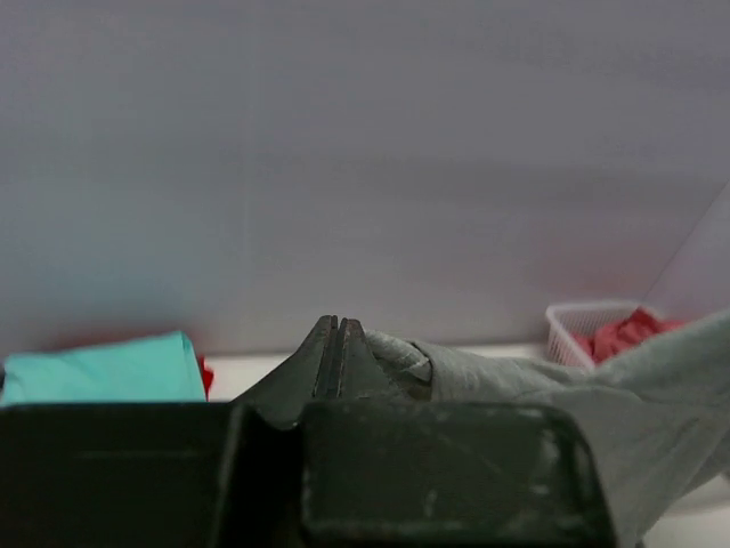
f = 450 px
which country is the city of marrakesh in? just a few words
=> it's in morocco
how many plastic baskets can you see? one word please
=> one
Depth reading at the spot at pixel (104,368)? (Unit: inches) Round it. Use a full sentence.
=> Along the camera's viewing axis, the spot at pixel (104,368) is 24 inches out.
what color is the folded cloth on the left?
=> the folded cloth on the left is teal.
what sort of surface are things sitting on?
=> they're on a white surface with a plain pale wall behind it.
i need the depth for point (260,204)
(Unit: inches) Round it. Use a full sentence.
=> Point (260,204) is at a depth of 24 inches.
